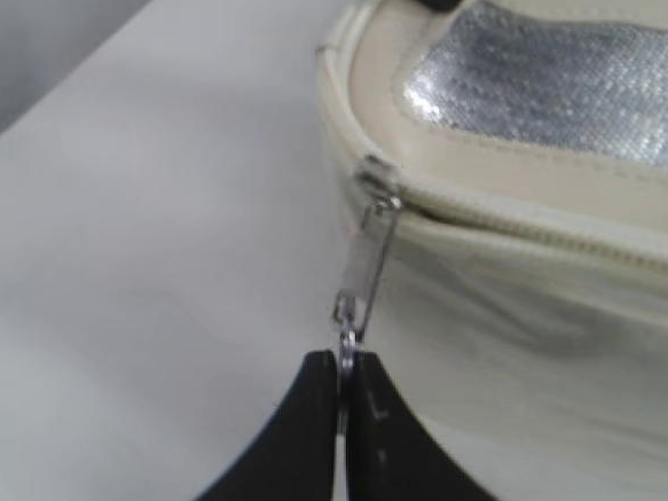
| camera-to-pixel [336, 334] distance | 23 centimeters |
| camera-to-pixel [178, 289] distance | 25 centimeters |
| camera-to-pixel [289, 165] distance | 28 centimeters |
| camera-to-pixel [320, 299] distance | 24 centimeters |
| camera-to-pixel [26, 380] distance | 23 centimeters |
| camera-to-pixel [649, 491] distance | 18 centimeters |
